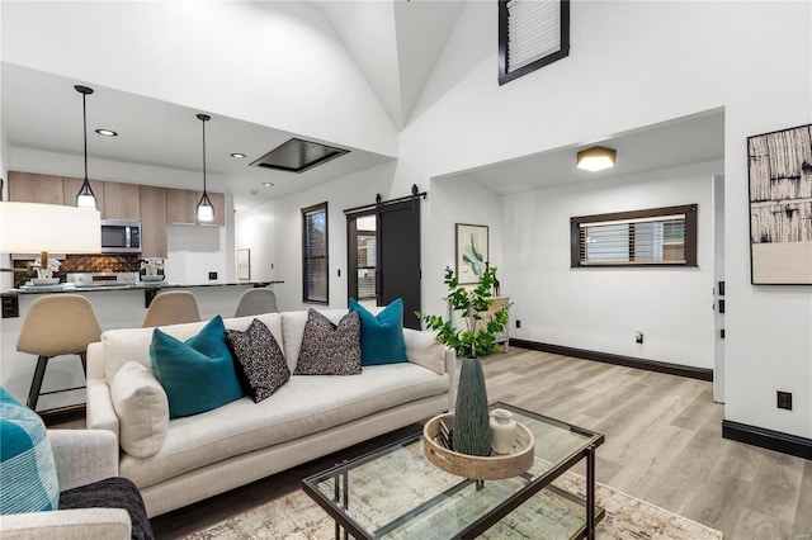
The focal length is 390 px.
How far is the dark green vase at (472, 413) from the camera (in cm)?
150.1
